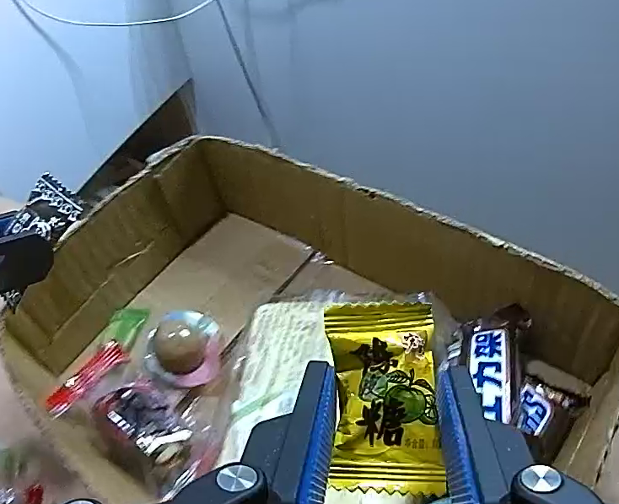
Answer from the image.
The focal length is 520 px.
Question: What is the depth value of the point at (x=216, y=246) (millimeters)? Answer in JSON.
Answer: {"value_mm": 317}

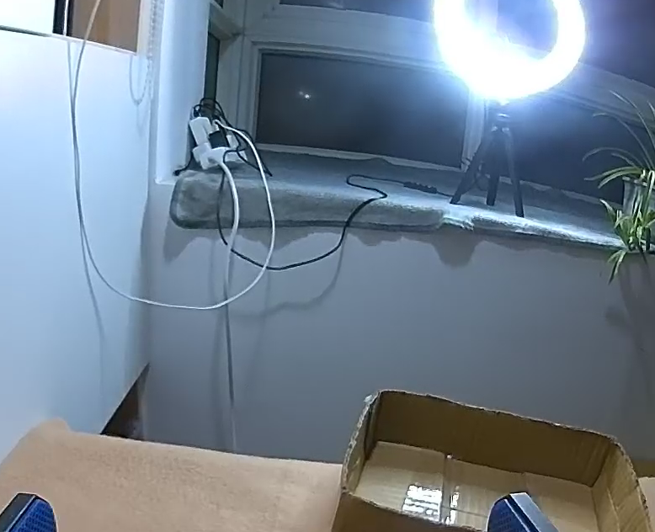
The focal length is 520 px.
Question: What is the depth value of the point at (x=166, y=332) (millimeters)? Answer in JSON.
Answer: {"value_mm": 860}

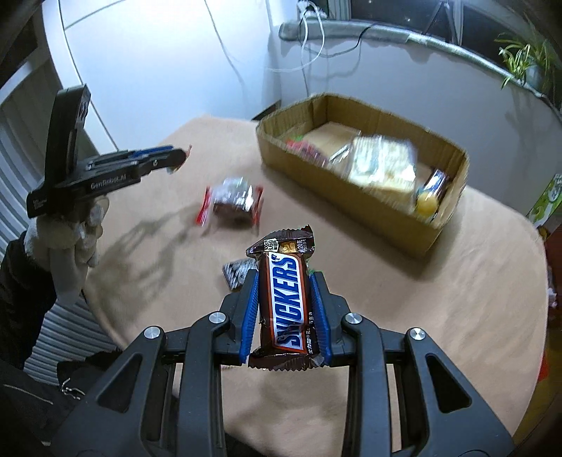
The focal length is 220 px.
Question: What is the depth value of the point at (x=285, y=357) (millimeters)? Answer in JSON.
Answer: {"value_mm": 92}

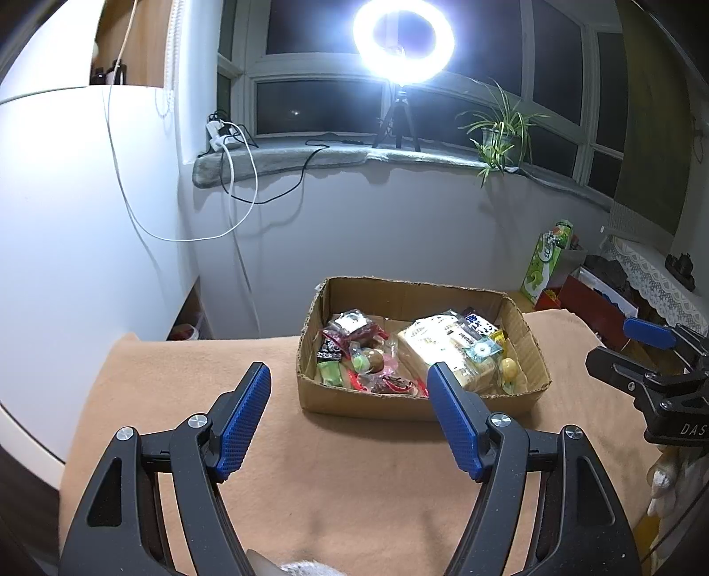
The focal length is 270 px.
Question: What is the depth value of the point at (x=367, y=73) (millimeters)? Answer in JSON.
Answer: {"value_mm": 1021}

